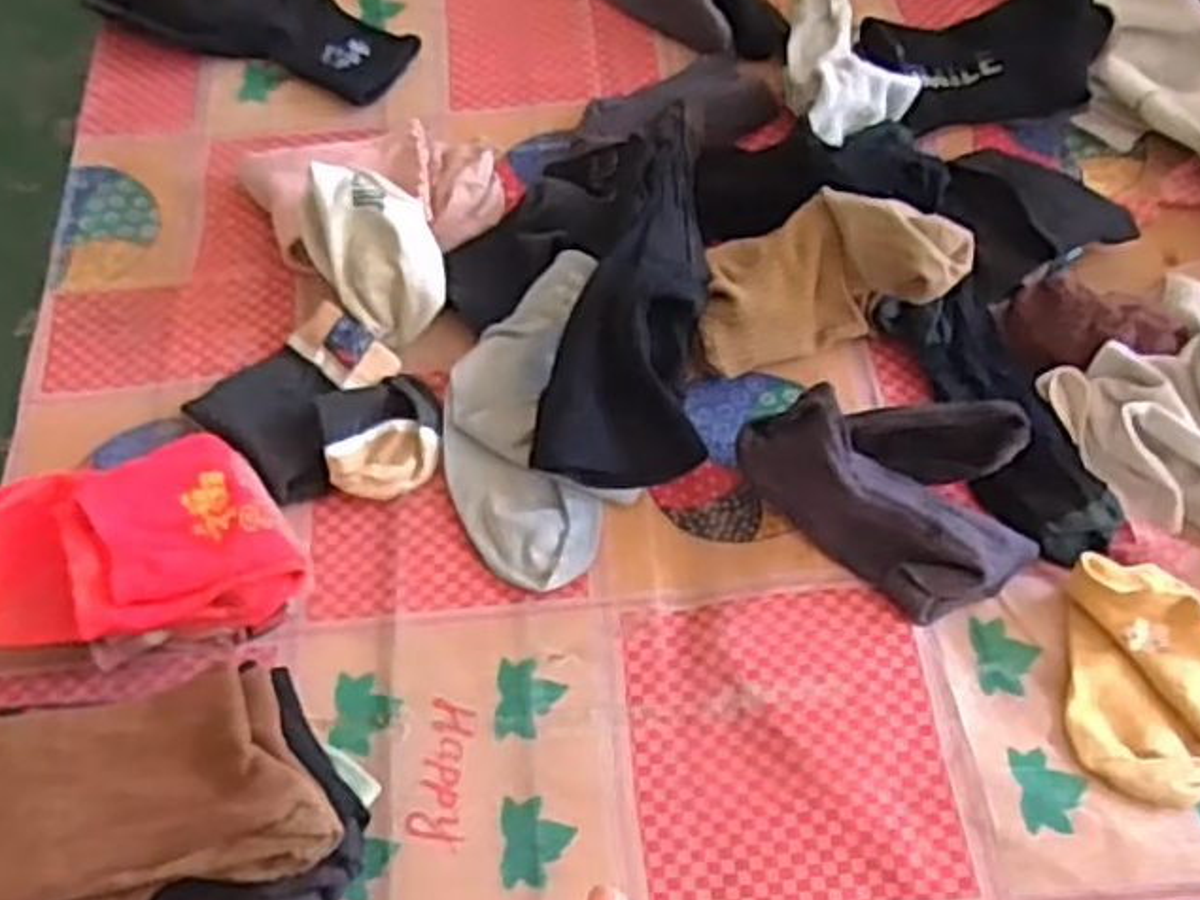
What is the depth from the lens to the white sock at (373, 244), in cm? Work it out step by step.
Edges: (314, 161), (430, 327)
Actual span parallel to the image plane ≈ 11.7 cm
Span in the image = sqrt((430 - 314)^2 + (327 - 161)^2) = 203 px
Focal length ≈ 1160 px
Distance = focal length * actual span / span in the image = 1160 * 11.7 / 203 = 66.9 cm
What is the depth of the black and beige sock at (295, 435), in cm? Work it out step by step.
Edges: (183, 407), (440, 425)
Actual span parallel to the image plane ≈ 14.2 cm
Span in the image = sqrt((440 - 183)^2 + (425 - 407)^2) = 258 px
Distance = focal length * actual span / span in the image = 1160 * 14.2 / 258 = 63.8 cm
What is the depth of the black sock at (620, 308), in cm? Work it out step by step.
Edges: (667, 118), (667, 482)
Actual span parallel to the image plane ≈ 20.6 cm
Span in the image = 482 - 118 = 364 px
Distance = focal length * actual span / span in the image = 1160 * 20.6 / 364 = 65.6 cm
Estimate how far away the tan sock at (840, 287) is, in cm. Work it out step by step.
Edges: (701, 359), (963, 228)
Actual span parallel to the image plane ≈ 16.3 cm
Span in the image = sqrt((963 - 701)^2 + (359 - 228)^2) = 293 px
Distance = focal length * actual span / span in the image = 1160 * 16.3 / 293 = 64.5 cm
